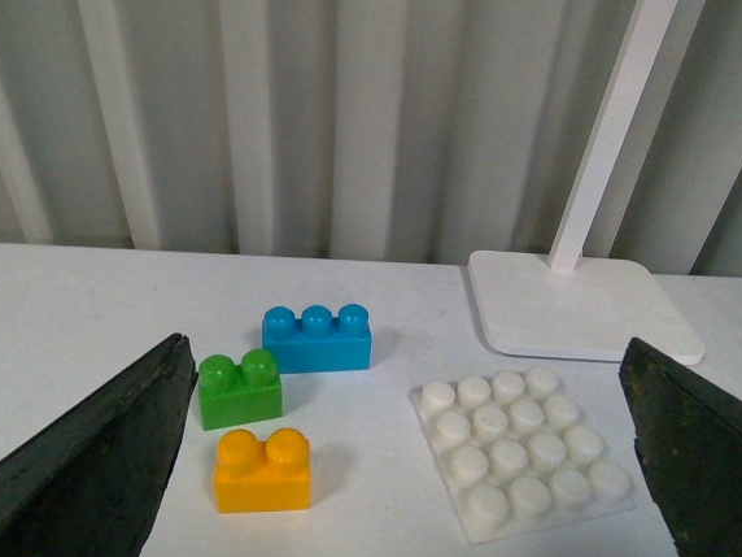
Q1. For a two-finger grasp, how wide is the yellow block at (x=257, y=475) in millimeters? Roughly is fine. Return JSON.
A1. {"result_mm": 62}

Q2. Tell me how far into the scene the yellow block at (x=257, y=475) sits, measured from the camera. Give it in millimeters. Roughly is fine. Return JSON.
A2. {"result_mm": 339}

